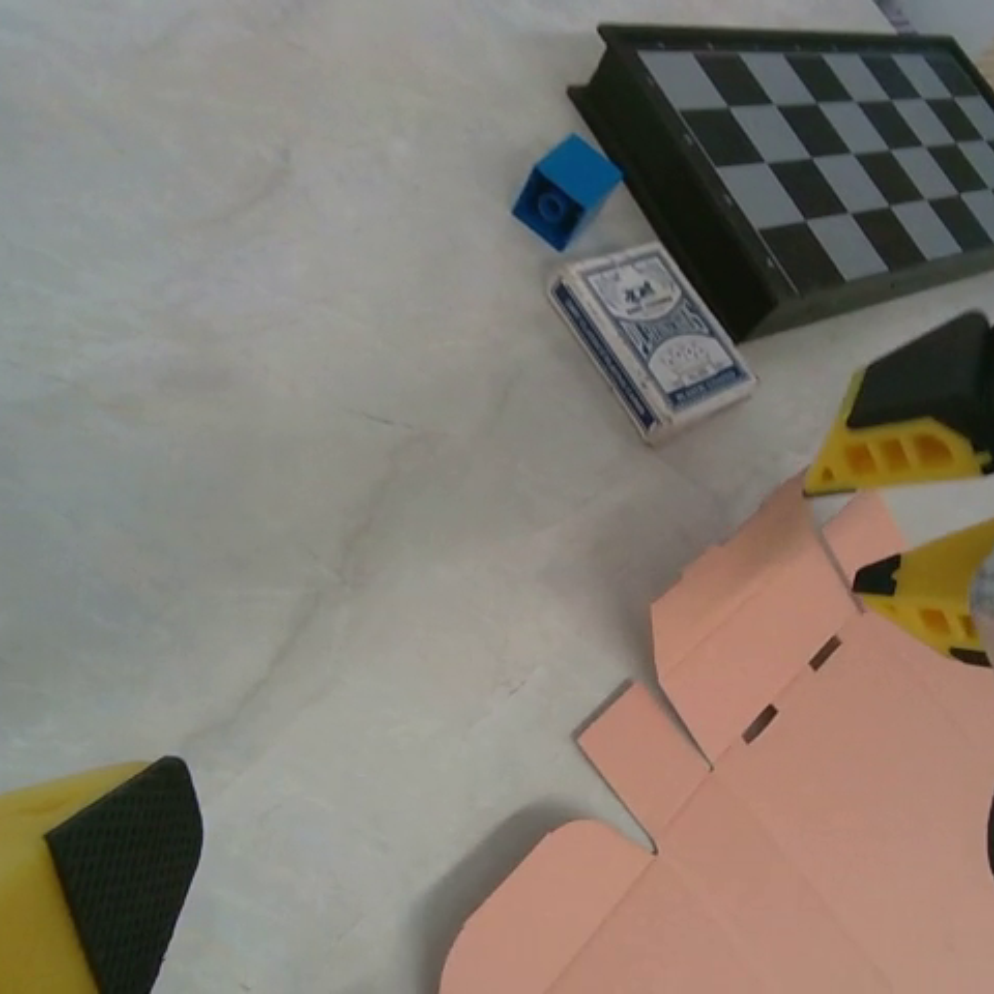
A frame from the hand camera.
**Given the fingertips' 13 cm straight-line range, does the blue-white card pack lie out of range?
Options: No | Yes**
Yes

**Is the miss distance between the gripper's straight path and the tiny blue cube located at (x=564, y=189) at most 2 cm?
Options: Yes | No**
No

